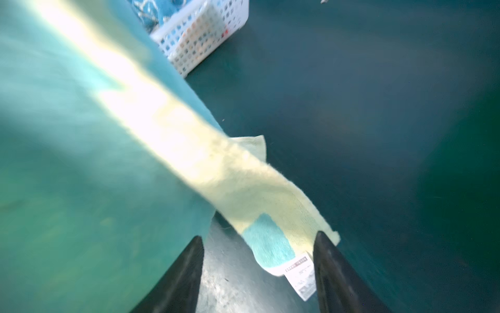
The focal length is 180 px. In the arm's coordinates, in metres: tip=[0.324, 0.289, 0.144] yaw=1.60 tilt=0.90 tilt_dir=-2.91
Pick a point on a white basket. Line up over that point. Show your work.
White basket: pixel (207, 21)
Where the gripper would land: (277, 234)
Error right in the picture ~ -0.083 m
Error up in the picture ~ 0.291 m
Picture right, in the arm's axes = (cos(yaw), sin(yaw)) = (cos(1.60), sin(1.60)) = (-0.029, 1.000)
Picture up, in the arm's axes = (-sin(yaw), cos(yaw)) = (-1.000, -0.029)
Move = error right * picture right + error up * picture up = -0.083 * (-0.029, 1.000) + 0.291 * (-1.000, -0.029) = (-0.289, -0.091) m
New position = tip + move = (0.324, 0.289) + (-0.289, -0.091) = (0.035, 0.198) m
Distance to move = sqrt((-0.289)**2 + (-0.091)**2) = 0.303 m
Lined up to begin with (within 0.02 m)? 0.303 >= 0.02, so no
